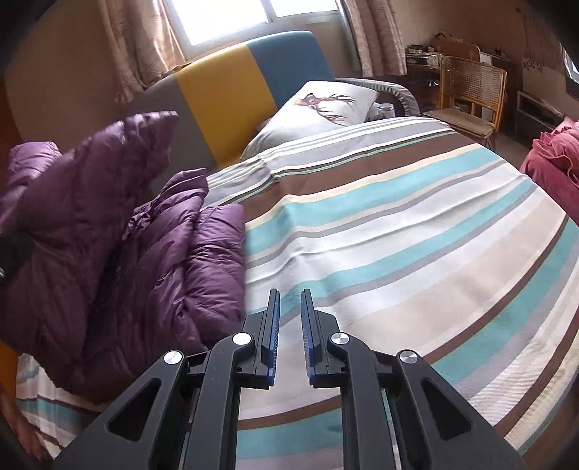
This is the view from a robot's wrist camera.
camera distance: pixel (124, 112) less than pixel (114, 305)? (Y/N) N
camera distance: pixel (424, 219) less than pixel (392, 309)? (Y/N) N
camera distance: pixel (122, 280) less than pixel (153, 240)? (Y/N) Y
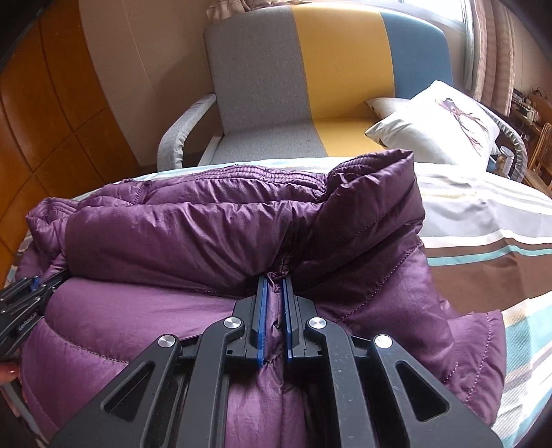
camera distance: pixel (185, 309) less than pixel (121, 104)? (Y/N) Y
camera distance: pixel (229, 335) less than pixel (367, 299)? (Y/N) Y
camera distance: pixel (410, 344) less than pixel (417, 267)? (Y/N) Y
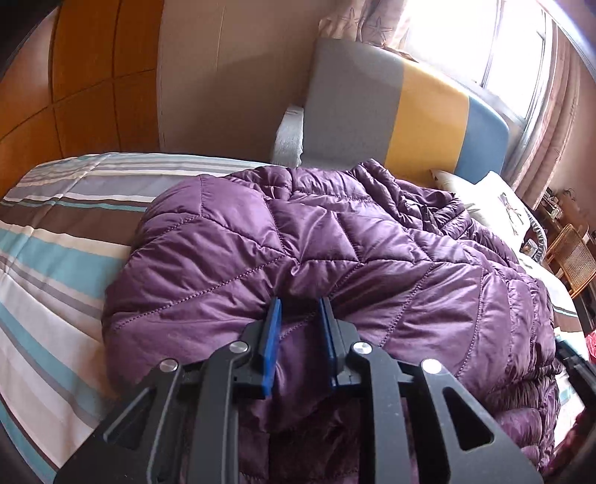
camera distance: pixel (195, 118) less than pixel (340, 378)? (Y/N) N
camera distance: pixel (124, 204) less than pixel (398, 345)? (Y/N) N
camera distance: pixel (111, 162) less than pixel (282, 195)? (Y/N) N
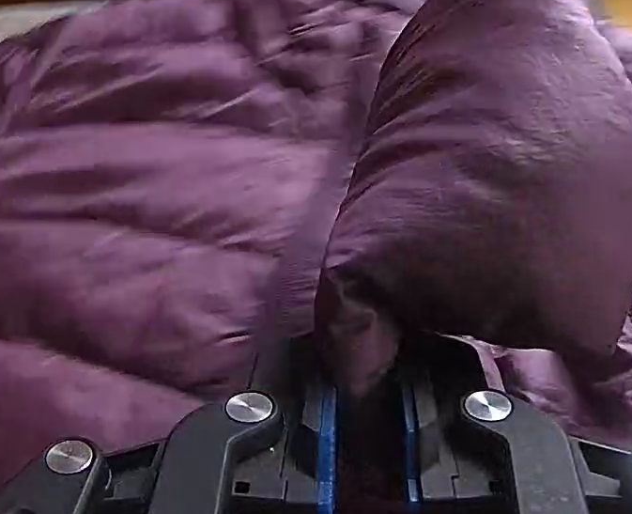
camera distance: pixel (608, 467) less than pixel (452, 124)? (Y/N) Y
camera distance: pixel (615, 484) less than pixel (116, 272)? (Y/N) Y
camera distance: pixel (595, 469) less than pixel (83, 426)? (Y/N) Y
